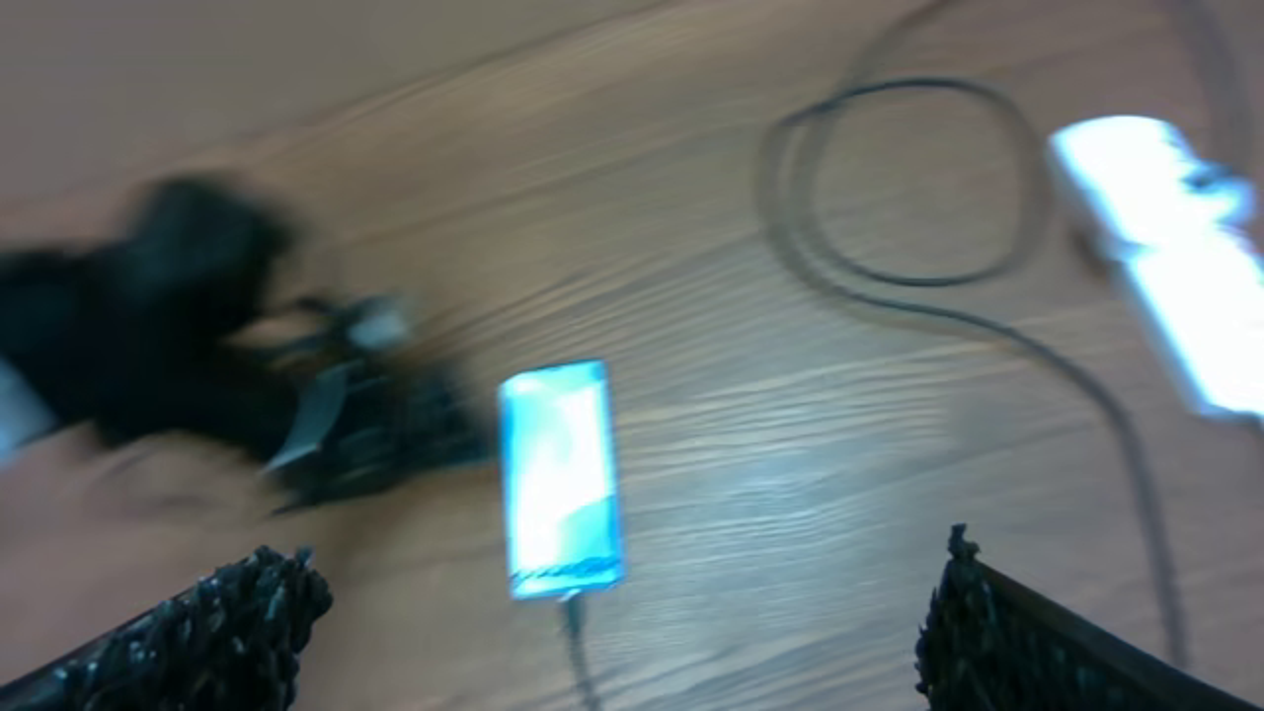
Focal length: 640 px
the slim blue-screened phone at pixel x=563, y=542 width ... 0.08 meters.
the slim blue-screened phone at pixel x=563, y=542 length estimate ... 0.16 meters.
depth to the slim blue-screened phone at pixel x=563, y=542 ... 0.44 meters.
